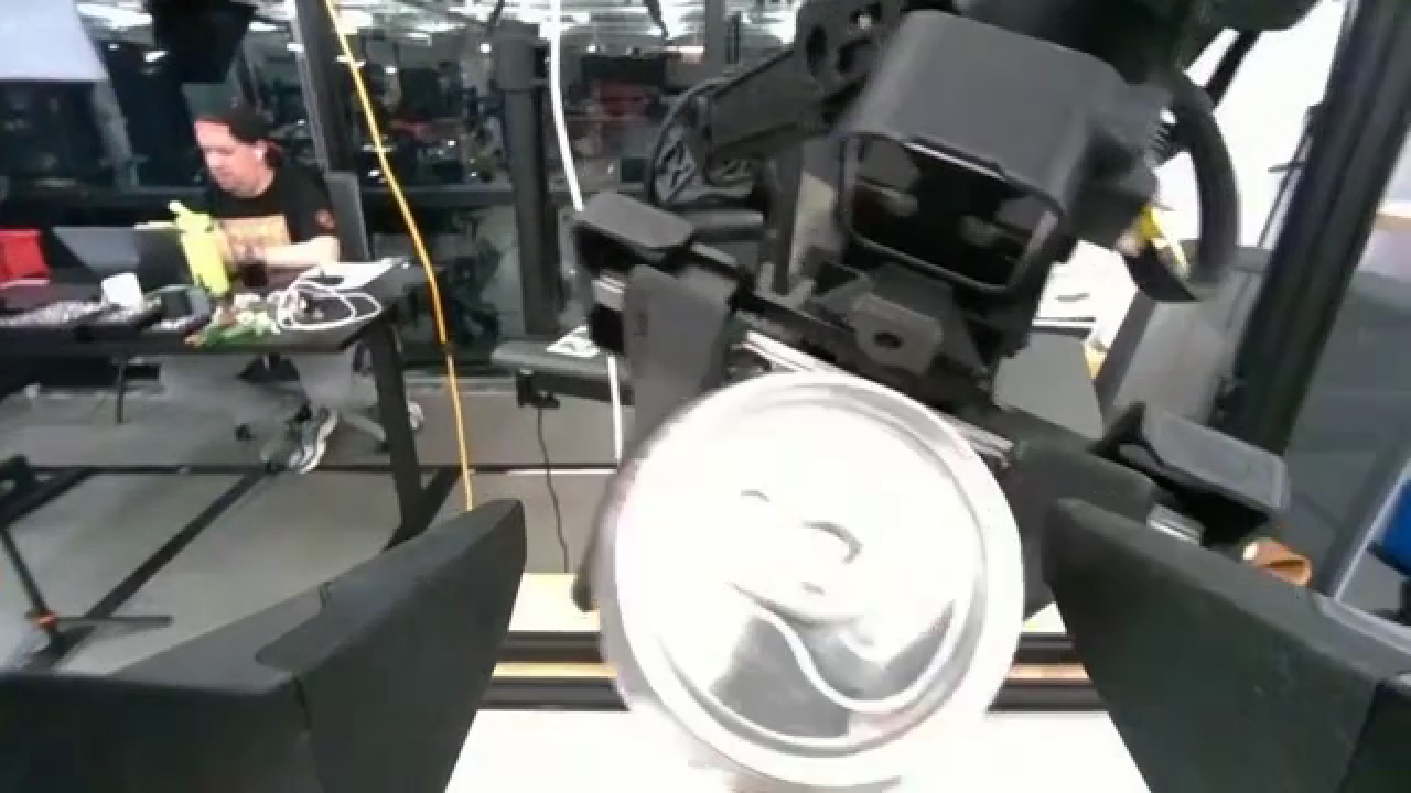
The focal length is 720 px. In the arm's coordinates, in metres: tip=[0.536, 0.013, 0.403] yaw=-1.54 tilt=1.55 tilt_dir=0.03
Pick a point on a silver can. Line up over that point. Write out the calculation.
Silver can: pixel (810, 569)
Where the gripper would land: (777, 527)
Offset right in the image ≈ 0.004 m
Offset up in the image ≈ -0.007 m
Image right, in the arm's axes = (cos(yaw), sin(yaw)) = (cos(-1.54), sin(-1.54)) = (0.031, -1.000)
Image up, in the arm's axes = (-sin(yaw), cos(yaw)) = (1.000, 0.031)
Move = offset right * image right + offset up * image up = 0.004 * (0.031, -1.000) + (-0.007) * (1.000, 0.031) = (-0.007, -0.004) m
New position = tip + move = (0.536, 0.013) + (-0.007, -0.004) = (0.529, 0.009) m
Length of the move = sqrt((-0.007)^2 + (-0.004)^2) = 0.008 m
Lined up already (within 0.02 m)? 0.008 < 0.02, so yes
